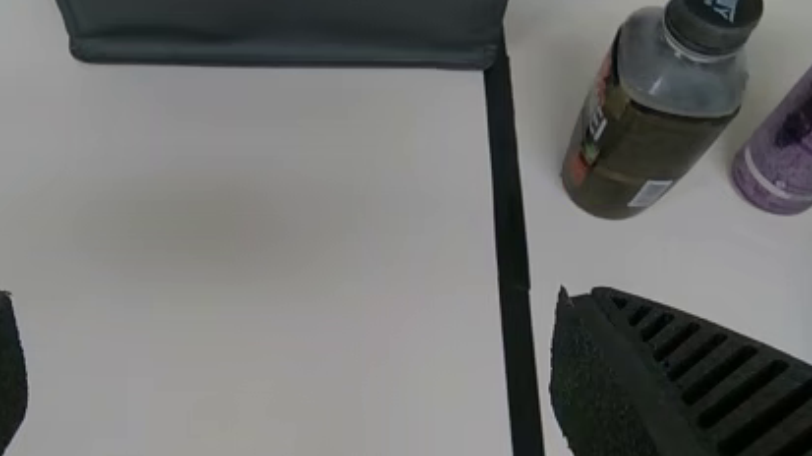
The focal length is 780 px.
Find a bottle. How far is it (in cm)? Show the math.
Location: (667, 91)
Edge pixels: (603, 65), (728, 122)
Size in pixels = sqrt((728 - 603)**2 + (122 - 65)**2) = 137 px
Real size ~ 6.9 cm
Distance from the camera = focal length * real size / size in pixels = 780 * 6.9 / 137 = 39.3 cm
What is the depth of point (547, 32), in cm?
55.6
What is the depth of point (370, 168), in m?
0.51
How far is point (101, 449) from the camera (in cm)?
42.9
